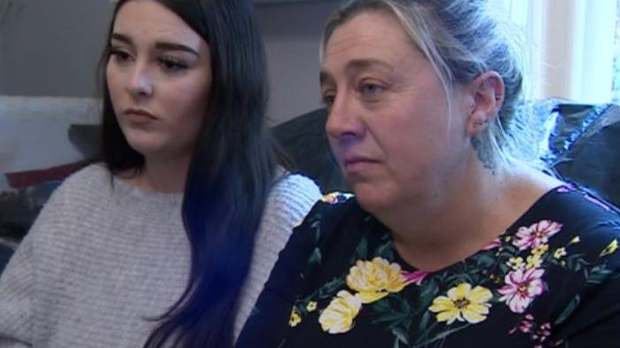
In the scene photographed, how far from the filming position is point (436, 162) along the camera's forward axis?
3.00 feet

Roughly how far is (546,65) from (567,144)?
0.41 meters

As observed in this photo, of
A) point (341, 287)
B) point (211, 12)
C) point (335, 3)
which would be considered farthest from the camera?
point (335, 3)

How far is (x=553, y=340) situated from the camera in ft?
2.70

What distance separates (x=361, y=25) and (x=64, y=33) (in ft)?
9.25

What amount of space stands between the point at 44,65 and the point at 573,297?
322 centimetres

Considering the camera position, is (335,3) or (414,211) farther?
(335,3)

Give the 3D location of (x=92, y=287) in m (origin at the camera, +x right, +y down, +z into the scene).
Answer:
(-0.32, 0.17, 1.22)

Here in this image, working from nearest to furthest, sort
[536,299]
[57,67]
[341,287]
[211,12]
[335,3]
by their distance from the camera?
[536,299]
[341,287]
[211,12]
[335,3]
[57,67]

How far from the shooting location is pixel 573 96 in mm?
1774

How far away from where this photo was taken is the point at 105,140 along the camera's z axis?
1.37 metres

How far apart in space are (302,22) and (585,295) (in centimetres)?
176

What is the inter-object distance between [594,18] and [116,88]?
3.45 ft

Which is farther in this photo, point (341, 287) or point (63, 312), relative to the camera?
point (63, 312)

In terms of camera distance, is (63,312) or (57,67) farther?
(57,67)

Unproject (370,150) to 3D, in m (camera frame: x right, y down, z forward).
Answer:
(0.06, -0.03, 0.92)

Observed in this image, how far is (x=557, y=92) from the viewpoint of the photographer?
1787mm

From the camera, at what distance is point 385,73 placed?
2.98 feet

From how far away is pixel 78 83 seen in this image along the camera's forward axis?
345cm

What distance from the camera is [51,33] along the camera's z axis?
3.59 metres

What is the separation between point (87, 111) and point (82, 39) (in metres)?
0.72

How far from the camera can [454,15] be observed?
0.94 meters

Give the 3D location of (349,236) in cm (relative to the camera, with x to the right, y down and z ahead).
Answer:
(5, 8, 106)
